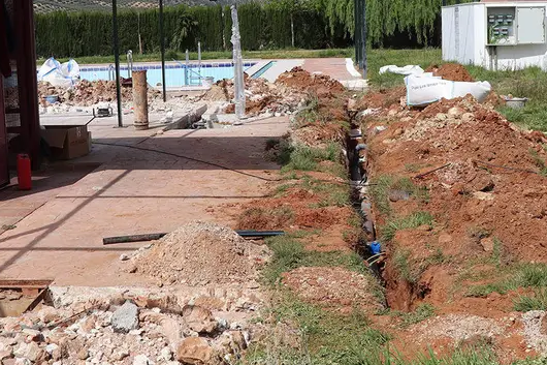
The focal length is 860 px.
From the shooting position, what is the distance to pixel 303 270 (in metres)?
6.40

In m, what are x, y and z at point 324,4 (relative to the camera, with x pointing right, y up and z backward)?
(2.30, 7.98, -38.39)

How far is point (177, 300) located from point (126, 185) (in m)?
4.38

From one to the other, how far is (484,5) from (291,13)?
19.5m

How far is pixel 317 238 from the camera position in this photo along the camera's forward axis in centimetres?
743

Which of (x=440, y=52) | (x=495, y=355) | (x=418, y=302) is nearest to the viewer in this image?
(x=495, y=355)

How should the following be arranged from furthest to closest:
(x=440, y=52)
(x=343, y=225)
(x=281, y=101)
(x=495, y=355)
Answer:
(x=440, y=52), (x=281, y=101), (x=343, y=225), (x=495, y=355)

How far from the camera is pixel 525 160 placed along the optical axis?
9.97 m

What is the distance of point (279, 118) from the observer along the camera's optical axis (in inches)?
627

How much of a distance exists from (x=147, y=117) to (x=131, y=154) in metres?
2.89

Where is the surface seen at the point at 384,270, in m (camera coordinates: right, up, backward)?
(0.96, -0.76, -7.48)

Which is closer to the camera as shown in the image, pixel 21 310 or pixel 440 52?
pixel 21 310

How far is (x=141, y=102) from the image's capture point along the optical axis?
14.9m

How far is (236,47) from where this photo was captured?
50.1 ft

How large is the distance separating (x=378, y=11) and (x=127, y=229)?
26.5 m

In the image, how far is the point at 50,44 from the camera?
39.4 meters

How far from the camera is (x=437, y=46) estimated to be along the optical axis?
114 feet

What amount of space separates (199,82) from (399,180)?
17401 millimetres

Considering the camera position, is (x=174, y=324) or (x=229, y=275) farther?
(x=229, y=275)

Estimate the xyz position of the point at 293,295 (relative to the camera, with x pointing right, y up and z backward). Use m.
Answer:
(0.14, -0.76, -5.88)

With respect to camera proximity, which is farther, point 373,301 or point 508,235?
point 508,235

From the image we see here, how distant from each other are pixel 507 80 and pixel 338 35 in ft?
70.6

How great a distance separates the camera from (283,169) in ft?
34.6
